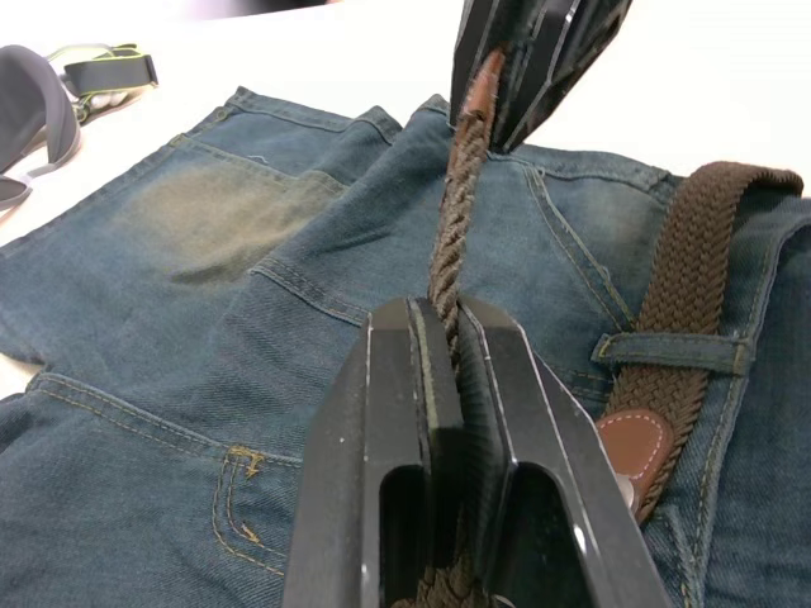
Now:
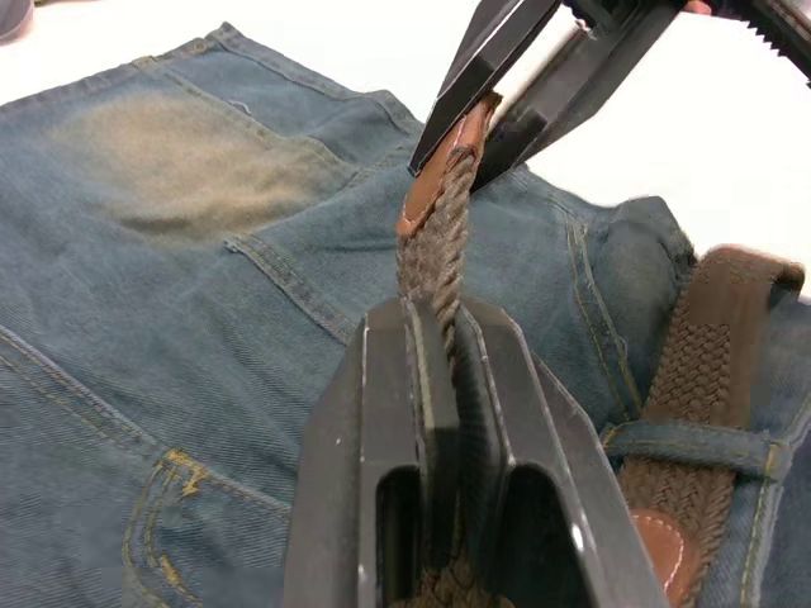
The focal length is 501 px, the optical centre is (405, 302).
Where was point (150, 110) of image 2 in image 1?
[186, 181]
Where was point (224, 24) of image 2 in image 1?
[239, 88]
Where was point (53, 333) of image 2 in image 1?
[125, 383]
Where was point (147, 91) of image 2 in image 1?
[182, 165]
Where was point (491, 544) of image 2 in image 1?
on the gripper
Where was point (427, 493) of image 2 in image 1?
on the gripper
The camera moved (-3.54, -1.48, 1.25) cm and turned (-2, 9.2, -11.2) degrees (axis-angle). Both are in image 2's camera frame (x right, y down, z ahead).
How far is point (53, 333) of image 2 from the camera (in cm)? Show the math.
In image 1: (125, 383)
Lens distortion: small
Without the rotation = (125, 383) rotated by (2, -9.2, 11.2) degrees = (-1, 303)
Shift in x = -1 - 53 = -54 px
Pixels from centre = -1 - 405 = -406 px
Depth = (focal length * move right - pixels from centre * move ahead) / shift = (501 * (-3.54) - (-406) * 1.25) / (-54) = (-1773.54 - (-507.5)) / (-54) = -1266.04 / (-54) = 23.4 cm
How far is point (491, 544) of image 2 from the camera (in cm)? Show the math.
In image 1: it moves with the camera, so can't triangulate
Estimated depth ~ 6.3 cm
